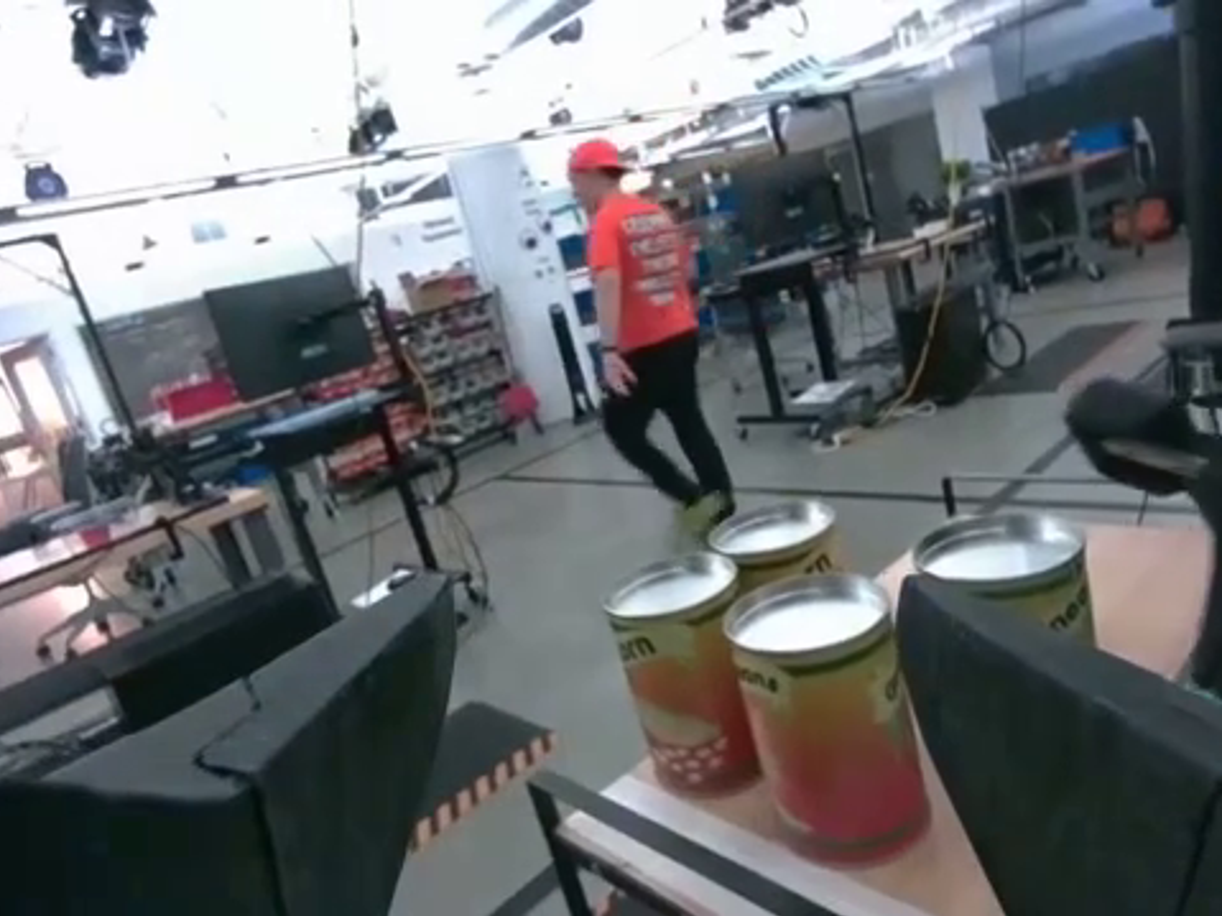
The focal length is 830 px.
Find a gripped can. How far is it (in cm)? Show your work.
Location: (667, 608)
Edge pixels: (667, 562), (694, 791)
Size in pixels = sqrt((694 - 667)^2 + (791 - 562)^2) = 231 px
Physical size: about 11.0 cm
Depth = focal length * physical size / size in pixels = 830 * 11.0 / 231 = 39.5 cm
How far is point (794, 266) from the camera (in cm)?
423.7
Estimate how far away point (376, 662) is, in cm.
7.9
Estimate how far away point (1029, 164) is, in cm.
499.7
